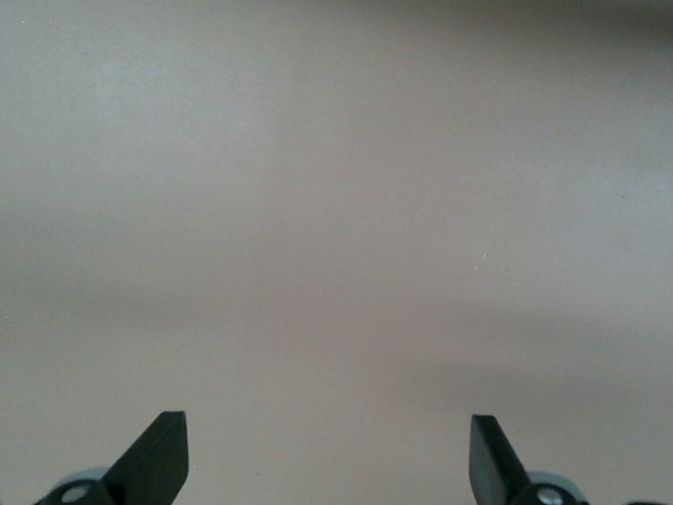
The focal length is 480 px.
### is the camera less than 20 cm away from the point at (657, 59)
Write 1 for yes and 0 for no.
0

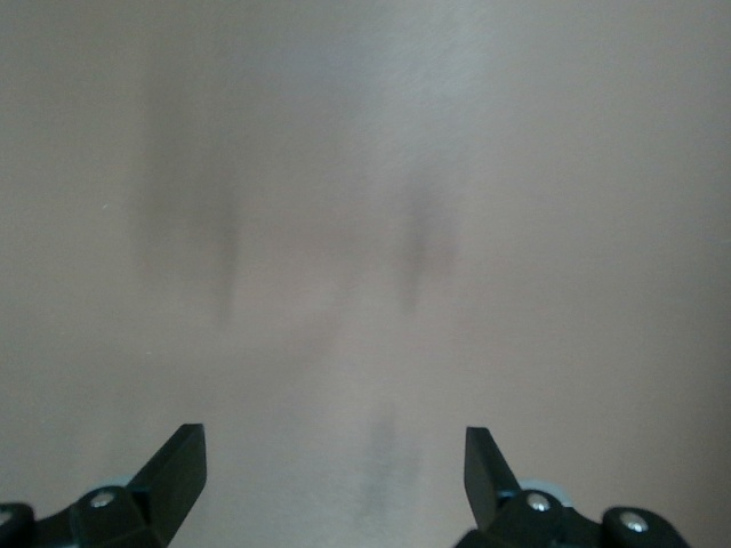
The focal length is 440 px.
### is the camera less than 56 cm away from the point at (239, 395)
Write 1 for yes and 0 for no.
1

